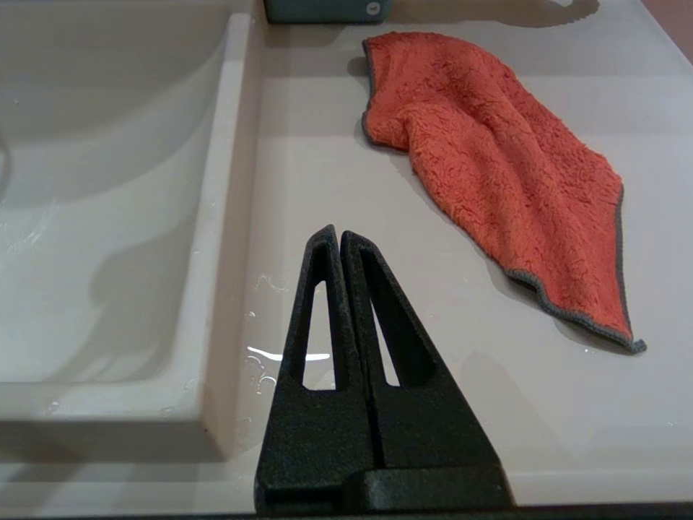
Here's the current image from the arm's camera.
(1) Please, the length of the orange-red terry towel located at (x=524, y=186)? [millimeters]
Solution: 247 millimeters
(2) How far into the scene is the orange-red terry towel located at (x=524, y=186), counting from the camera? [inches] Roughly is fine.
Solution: 12 inches
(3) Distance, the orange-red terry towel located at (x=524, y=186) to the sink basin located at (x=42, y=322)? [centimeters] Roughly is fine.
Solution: 33 centimeters
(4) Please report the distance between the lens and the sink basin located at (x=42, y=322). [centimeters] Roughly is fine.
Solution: 31 centimeters
